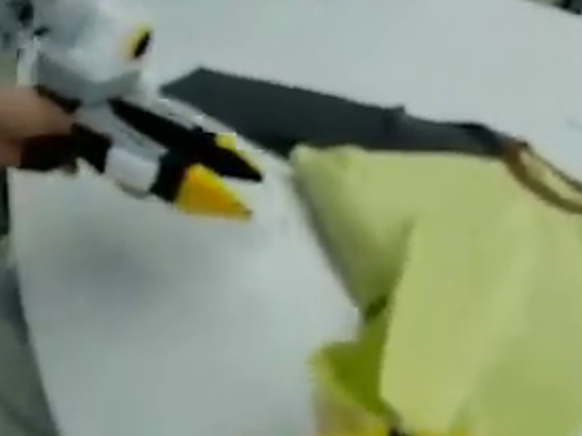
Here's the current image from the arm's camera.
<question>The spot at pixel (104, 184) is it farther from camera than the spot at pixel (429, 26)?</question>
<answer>no</answer>
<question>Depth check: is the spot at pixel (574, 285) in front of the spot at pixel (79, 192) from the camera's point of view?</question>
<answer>yes</answer>
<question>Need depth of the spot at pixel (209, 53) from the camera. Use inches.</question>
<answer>26.9 in</answer>
